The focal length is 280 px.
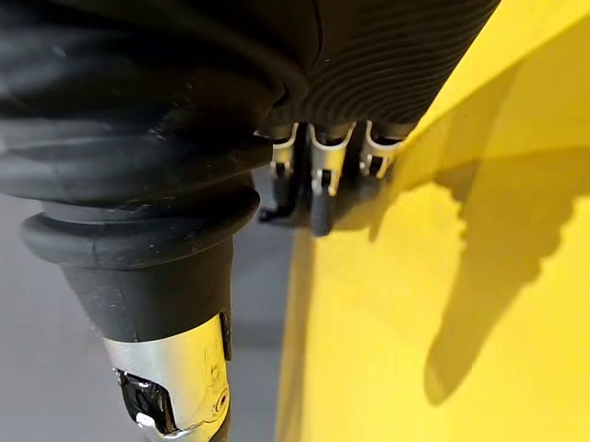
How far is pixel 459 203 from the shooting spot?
0.339 ft

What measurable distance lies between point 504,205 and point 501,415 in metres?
0.061

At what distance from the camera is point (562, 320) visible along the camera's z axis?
0.222 ft

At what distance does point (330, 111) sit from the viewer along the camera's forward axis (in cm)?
8.4

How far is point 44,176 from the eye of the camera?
41mm

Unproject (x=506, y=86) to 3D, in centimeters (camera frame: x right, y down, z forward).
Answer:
(7.2, -5.0, 9.1)

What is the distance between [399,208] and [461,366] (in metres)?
0.070

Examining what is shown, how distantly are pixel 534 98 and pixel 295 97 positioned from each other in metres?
0.073

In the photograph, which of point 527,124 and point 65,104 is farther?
point 527,124

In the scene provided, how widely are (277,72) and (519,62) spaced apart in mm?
86

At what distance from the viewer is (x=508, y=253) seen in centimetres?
8.3

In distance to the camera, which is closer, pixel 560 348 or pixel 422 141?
pixel 560 348

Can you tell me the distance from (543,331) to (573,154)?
0.152ft

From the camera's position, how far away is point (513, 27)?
92 mm

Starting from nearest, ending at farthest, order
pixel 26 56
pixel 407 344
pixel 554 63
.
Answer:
pixel 26 56 < pixel 554 63 < pixel 407 344

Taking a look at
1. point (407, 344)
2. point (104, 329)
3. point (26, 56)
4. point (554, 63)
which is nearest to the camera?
point (26, 56)

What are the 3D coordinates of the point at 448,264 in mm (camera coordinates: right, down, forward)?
(59, 11, 104)

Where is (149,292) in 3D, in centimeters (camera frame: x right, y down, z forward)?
(-2.7, 1.1, 5.3)

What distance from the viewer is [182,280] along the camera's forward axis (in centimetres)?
5.6

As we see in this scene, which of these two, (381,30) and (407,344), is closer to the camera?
(381,30)

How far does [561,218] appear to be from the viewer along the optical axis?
72 mm

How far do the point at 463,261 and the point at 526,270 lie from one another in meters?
0.021

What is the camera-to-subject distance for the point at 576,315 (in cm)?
6.5
